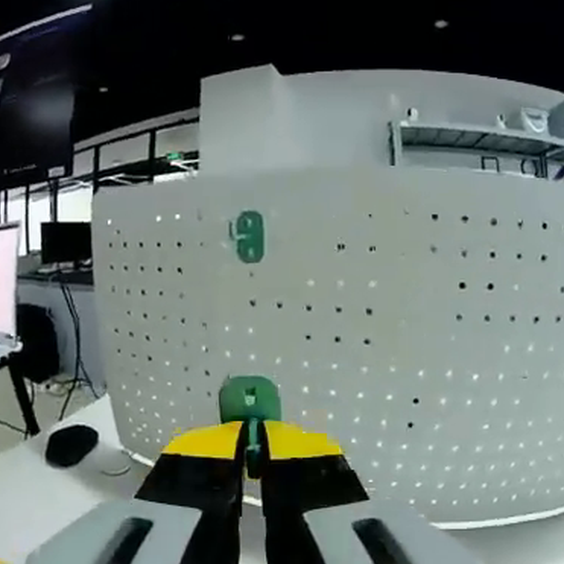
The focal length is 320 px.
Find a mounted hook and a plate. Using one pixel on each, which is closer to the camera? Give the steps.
Mounted hook: pixel (250, 237), depth ≈ 28.0 cm
Plate: pixel (399, 339), depth ≈ 23.8 cm
Compare the depths: 23.8 < 28.0
Closer to the camera: plate
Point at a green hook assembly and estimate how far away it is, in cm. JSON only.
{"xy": [250, 399], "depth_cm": 12.2}
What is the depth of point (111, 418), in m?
0.494
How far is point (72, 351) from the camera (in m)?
2.145
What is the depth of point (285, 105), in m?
2.647
